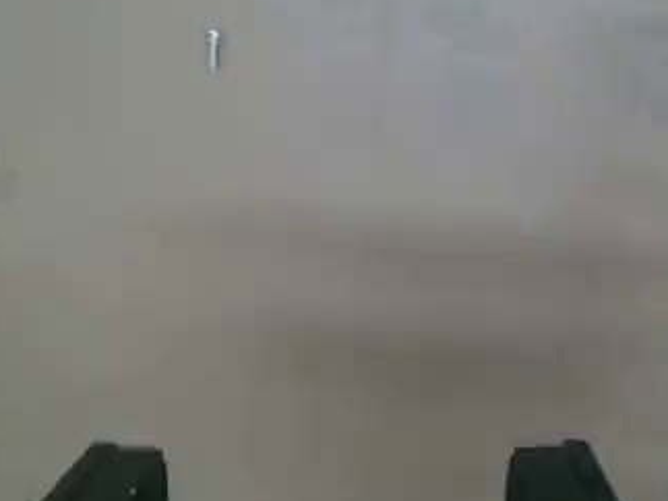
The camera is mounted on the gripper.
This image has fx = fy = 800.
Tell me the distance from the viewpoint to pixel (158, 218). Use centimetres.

59.3

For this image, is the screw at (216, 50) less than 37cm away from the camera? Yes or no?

No

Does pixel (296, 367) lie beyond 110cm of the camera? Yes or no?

No

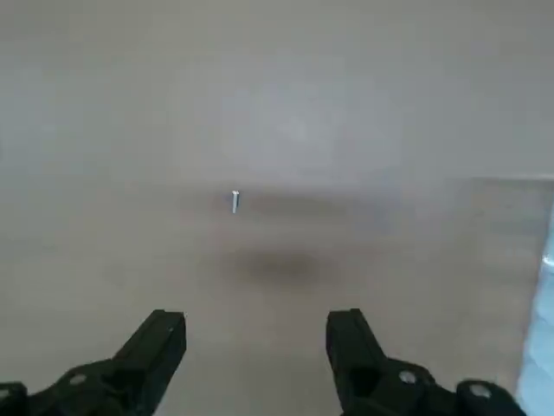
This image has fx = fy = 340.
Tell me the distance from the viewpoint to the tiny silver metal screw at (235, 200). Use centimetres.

40.8

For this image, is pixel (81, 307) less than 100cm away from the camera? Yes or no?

Yes

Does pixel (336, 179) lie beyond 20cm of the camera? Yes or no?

Yes

